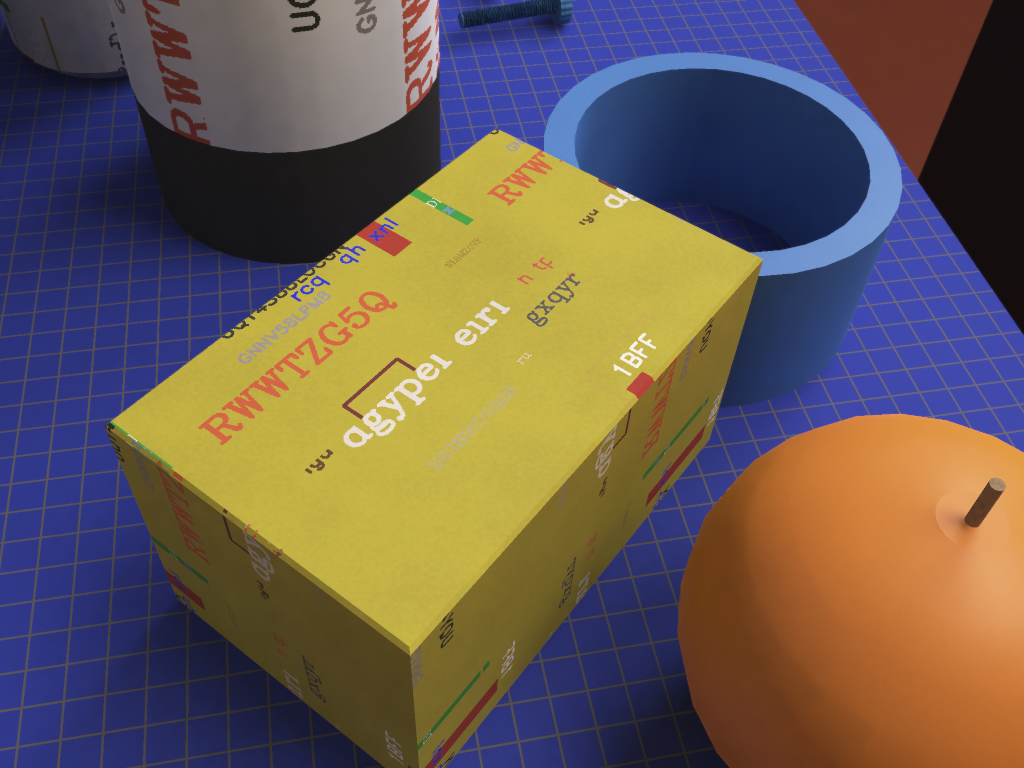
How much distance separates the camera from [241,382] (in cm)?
19.3

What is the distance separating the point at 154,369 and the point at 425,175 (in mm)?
98

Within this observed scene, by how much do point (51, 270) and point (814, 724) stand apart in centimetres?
24.2

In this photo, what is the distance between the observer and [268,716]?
0.218 meters

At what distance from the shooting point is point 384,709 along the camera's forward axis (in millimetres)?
186

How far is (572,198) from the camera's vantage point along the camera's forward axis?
0.231 m

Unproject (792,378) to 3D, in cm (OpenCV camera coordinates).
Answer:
(7.4, -0.1, 27.6)

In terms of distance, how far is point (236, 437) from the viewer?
0.606ft

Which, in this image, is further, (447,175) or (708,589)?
(447,175)

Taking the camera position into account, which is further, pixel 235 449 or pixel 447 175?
pixel 447 175

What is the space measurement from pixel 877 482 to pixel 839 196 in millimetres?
138

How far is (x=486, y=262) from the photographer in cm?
21.6

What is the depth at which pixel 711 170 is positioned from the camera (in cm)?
32.1

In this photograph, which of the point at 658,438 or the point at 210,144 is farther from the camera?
the point at 210,144

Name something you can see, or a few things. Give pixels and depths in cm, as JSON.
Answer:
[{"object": "bolt", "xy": [517, 12], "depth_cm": 38.5}]

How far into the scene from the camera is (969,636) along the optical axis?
0.157 m

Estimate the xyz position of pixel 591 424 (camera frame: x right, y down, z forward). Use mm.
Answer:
(14, 7, 190)
